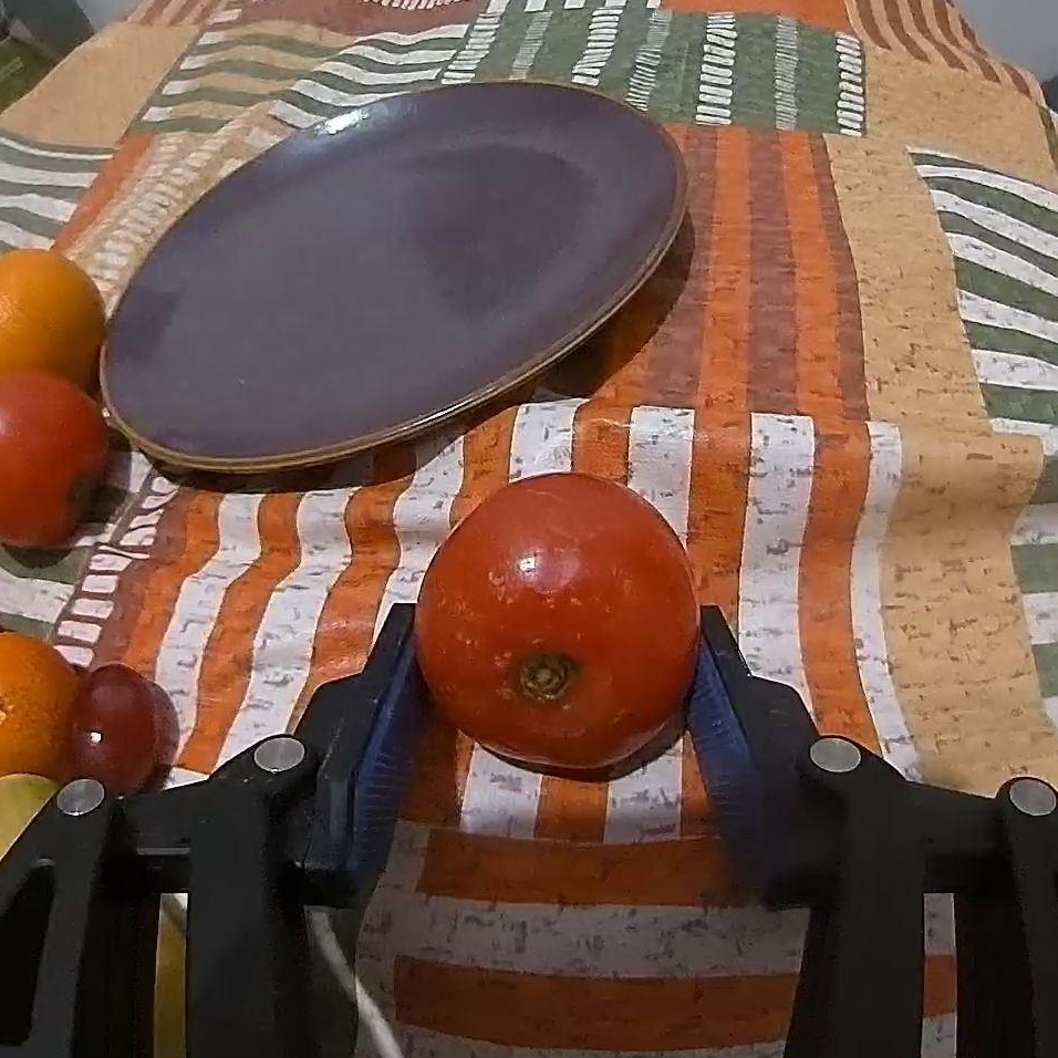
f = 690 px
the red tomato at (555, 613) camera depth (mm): 92
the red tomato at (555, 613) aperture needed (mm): 42
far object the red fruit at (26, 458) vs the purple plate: purple plate
